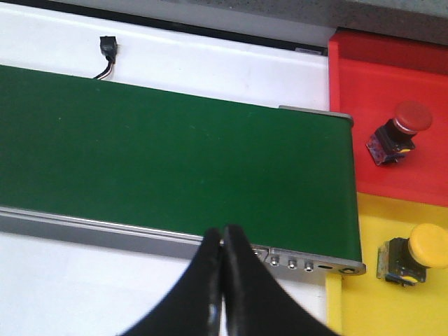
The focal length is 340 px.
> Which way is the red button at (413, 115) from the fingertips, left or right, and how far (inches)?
Right: 8 inches.
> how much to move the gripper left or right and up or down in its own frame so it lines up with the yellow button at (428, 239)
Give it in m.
Right: 0.17 meters, down: 0.09 meters.
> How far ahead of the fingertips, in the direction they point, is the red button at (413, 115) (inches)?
10 inches.
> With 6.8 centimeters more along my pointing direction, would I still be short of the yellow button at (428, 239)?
Yes.
